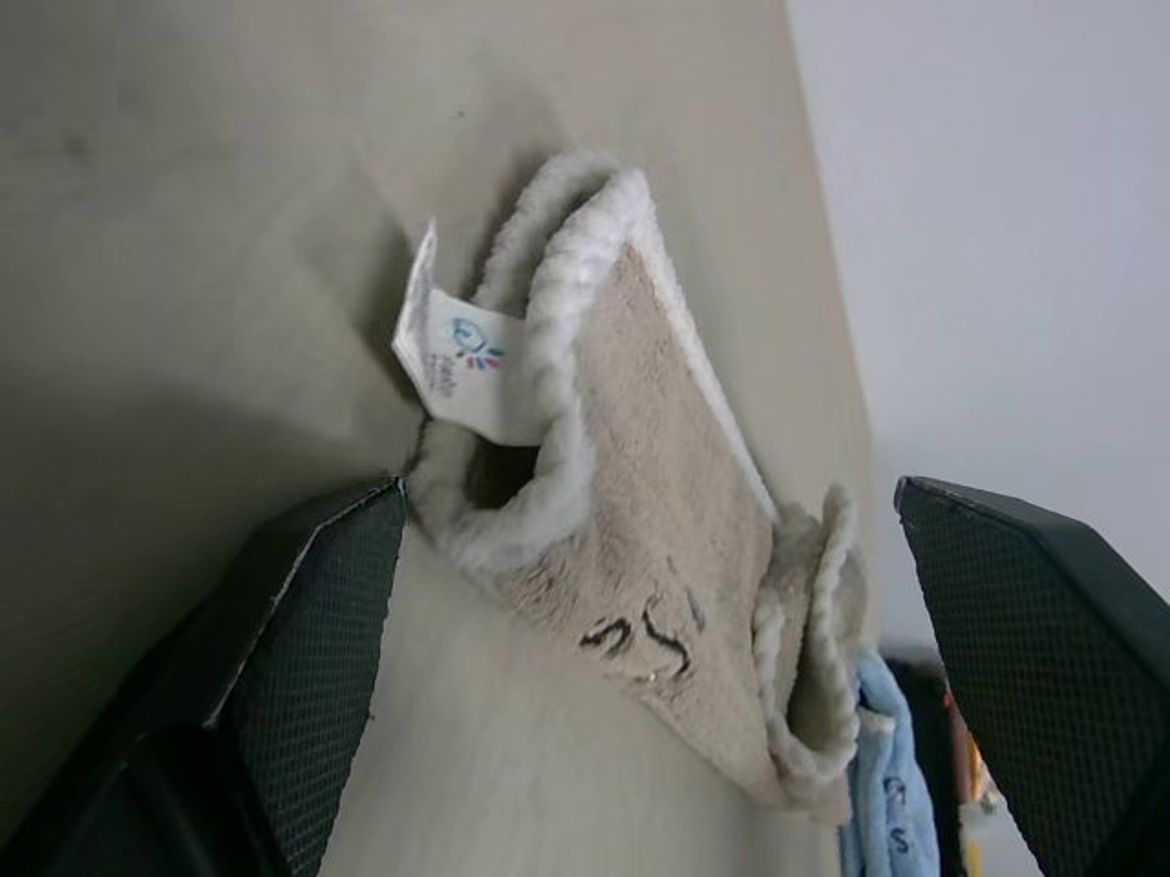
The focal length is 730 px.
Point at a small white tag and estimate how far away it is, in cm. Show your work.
Pixel: (456, 348)
Edges: (406, 289), (538, 436)
Size in the image = √((538 − 406)² + (436 − 289)²) = 198 px
Real size ≈ 2.8 cm
Distance = focal length × real size ÷ size in the image = 730 × 2.8 ÷ 198 = 10.3 cm
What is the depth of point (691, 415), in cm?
18.5
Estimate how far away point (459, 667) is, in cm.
11.1
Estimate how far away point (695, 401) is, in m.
0.189
